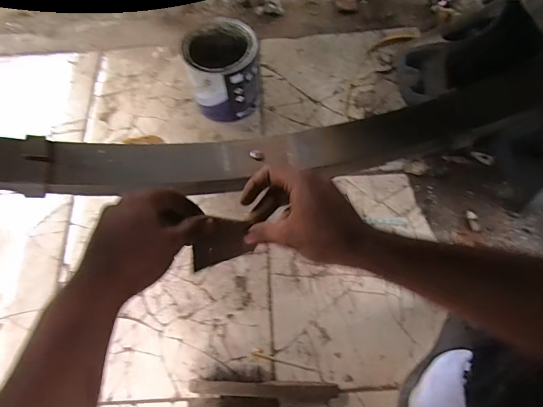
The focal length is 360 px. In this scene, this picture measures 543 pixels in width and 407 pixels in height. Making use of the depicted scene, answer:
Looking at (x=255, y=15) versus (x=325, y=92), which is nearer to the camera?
(x=325, y=92)

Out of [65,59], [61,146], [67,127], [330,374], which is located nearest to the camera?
[61,146]

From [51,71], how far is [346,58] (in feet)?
2.217

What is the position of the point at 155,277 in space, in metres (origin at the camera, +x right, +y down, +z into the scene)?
(-0.094, 0.060, 0.292)

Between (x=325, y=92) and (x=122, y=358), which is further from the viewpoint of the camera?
(x=325, y=92)

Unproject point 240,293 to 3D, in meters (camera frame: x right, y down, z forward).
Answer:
(-0.056, 0.165, 0.664)

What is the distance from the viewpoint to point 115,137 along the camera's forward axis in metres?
0.785

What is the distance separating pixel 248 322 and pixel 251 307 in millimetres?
27

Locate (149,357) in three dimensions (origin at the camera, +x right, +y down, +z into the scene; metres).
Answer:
(-0.211, 0.266, 0.626)

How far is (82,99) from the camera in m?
0.814

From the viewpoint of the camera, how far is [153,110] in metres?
0.816

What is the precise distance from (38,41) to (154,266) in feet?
2.846

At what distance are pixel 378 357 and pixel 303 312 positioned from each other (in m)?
0.144

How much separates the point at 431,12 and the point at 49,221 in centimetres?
99.3

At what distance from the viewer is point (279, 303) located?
2.145 feet

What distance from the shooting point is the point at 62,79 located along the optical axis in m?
0.823

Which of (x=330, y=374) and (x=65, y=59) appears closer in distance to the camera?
(x=330, y=374)

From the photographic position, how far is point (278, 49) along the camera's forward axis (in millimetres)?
878

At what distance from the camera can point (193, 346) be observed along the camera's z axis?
0.630 metres

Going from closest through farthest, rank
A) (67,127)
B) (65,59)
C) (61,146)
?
(61,146) → (67,127) → (65,59)

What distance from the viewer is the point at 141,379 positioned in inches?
24.09

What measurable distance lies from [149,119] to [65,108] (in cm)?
17.9

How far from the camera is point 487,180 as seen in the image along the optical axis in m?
0.749
